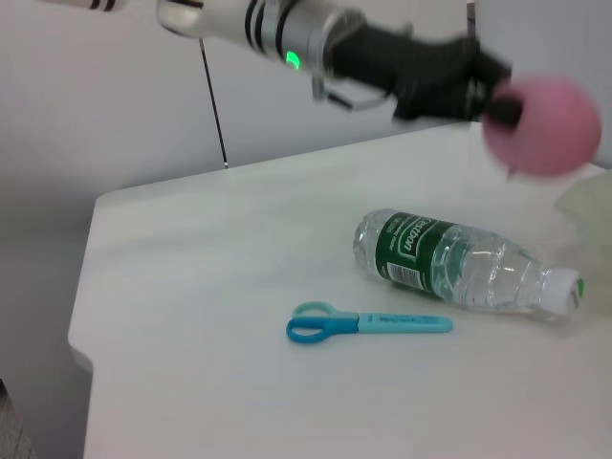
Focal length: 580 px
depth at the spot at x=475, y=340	411 mm.
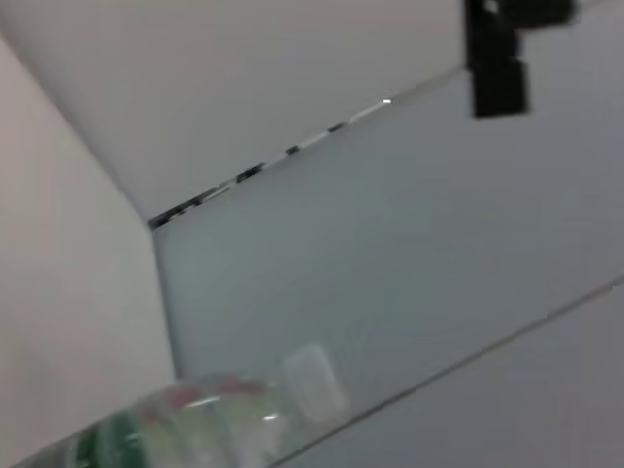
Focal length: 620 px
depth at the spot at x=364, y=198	714 mm.
